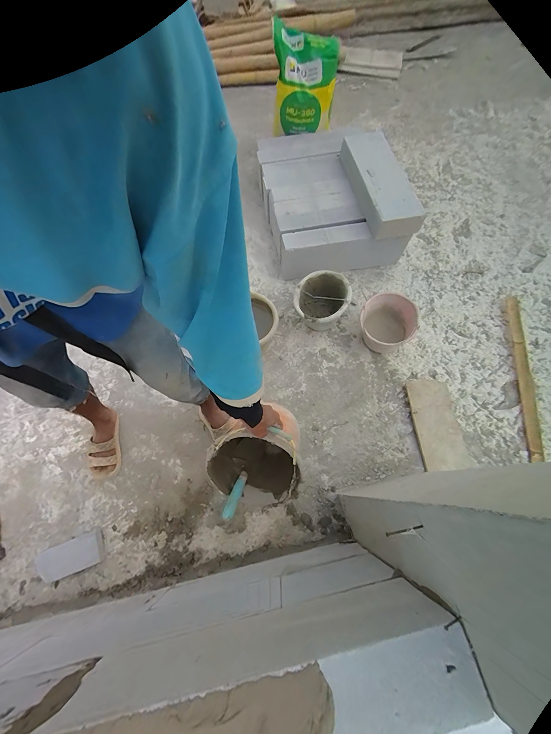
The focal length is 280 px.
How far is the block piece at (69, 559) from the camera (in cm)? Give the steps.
Edges: (37, 572), (103, 544)
Physical size: about 24.0 cm
Apparent size = sqrt((103 - 37)^2 + (572 - 544)^2) = 72 px
Distance from the camera = focal length * physical size / apparent size = 280 * 24.0 / 72 = 93.3 cm
